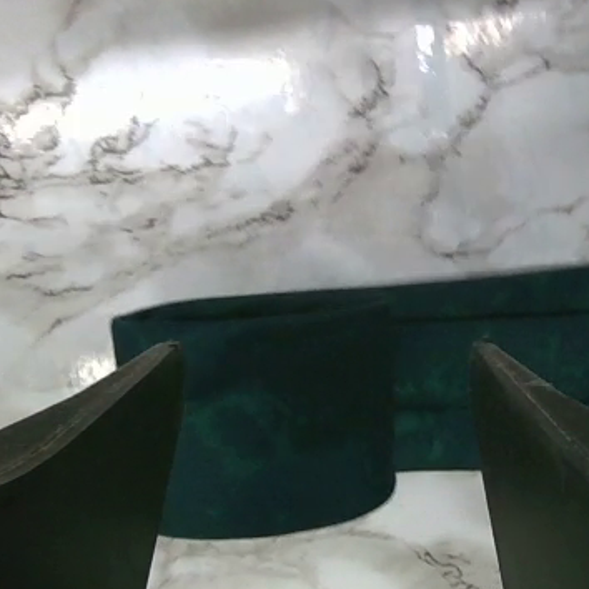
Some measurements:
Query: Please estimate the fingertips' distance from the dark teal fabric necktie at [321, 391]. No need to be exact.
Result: Approximately 8 cm.
